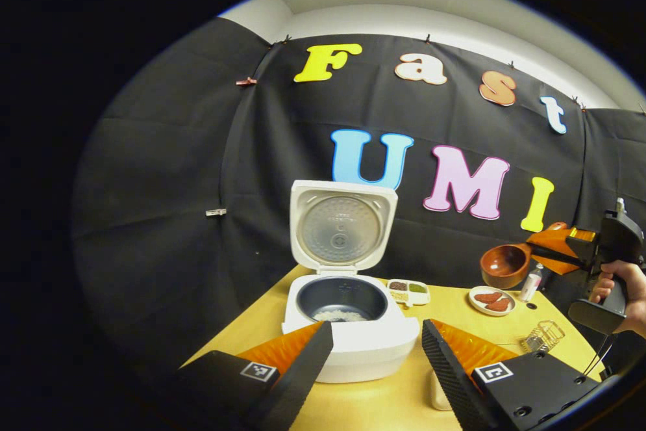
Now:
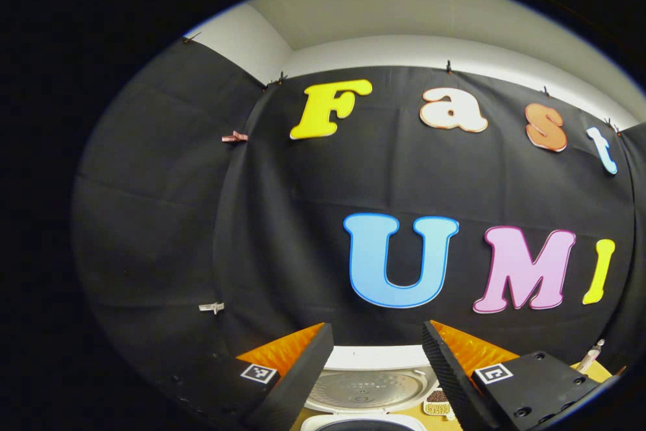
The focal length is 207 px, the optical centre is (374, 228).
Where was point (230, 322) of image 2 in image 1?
[229, 225]
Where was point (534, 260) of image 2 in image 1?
[471, 174]
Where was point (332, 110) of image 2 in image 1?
[329, 64]
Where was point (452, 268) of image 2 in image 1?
[408, 172]
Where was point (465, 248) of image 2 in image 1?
[419, 159]
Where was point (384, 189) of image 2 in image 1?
[362, 115]
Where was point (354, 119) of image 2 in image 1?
[345, 70]
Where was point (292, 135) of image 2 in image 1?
[295, 79]
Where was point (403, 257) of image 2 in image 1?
[372, 159]
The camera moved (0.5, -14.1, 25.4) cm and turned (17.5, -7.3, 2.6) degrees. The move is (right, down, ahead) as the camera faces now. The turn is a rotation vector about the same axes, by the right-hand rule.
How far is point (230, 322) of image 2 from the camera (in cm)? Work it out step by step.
In image 1: (229, 225)
Lens distortion: too large to triangulate
Depth ≈ 56.6 cm
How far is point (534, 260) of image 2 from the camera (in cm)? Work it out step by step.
In image 1: (471, 174)
Lens distortion: too large to triangulate
Depth ≈ 47.9 cm
